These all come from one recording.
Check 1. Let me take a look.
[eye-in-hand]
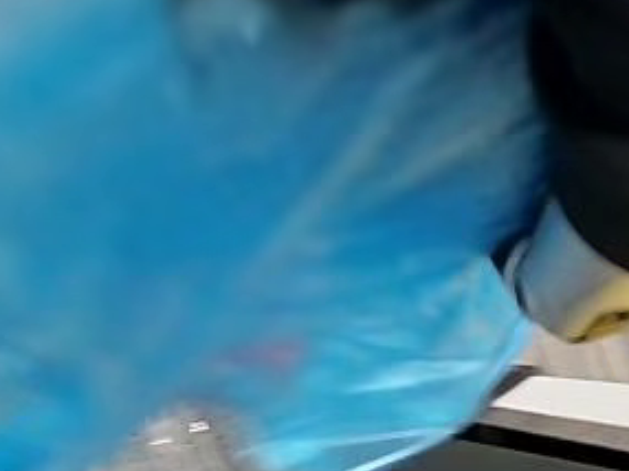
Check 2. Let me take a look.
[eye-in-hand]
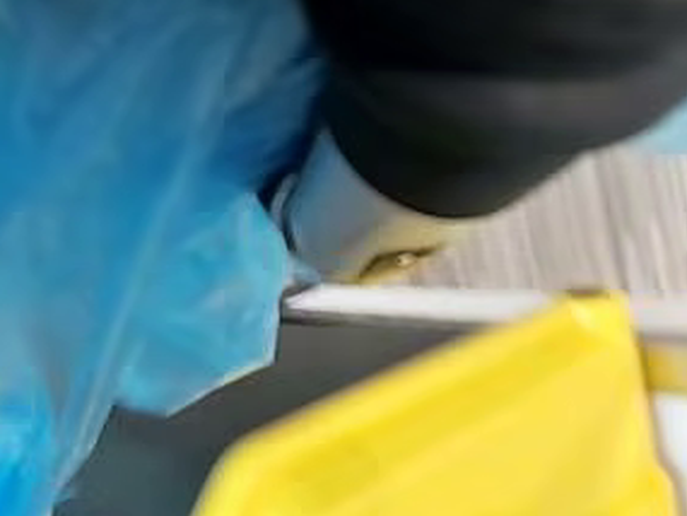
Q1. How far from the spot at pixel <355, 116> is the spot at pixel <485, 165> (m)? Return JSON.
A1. {"estimate_m": 0.013}

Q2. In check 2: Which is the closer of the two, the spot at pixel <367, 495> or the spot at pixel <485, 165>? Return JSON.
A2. {"estimate": "spot at pixel <485, 165>"}

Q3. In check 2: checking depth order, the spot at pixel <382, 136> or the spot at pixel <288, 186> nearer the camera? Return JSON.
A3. {"estimate": "spot at pixel <382, 136>"}

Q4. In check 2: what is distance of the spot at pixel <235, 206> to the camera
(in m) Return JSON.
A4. {"estimate_m": 0.101}

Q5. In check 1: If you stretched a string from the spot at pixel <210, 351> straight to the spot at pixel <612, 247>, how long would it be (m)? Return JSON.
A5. {"estimate_m": 0.071}

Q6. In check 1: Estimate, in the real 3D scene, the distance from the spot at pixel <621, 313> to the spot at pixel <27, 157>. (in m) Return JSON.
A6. {"estimate_m": 0.113}

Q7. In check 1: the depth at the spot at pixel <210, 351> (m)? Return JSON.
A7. {"estimate_m": 0.118}

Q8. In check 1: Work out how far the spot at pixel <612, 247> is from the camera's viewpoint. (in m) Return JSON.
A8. {"estimate_m": 0.069}

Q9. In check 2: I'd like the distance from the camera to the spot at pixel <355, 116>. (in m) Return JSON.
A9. {"estimate_m": 0.072}

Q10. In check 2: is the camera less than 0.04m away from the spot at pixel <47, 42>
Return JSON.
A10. {"estimate": false}

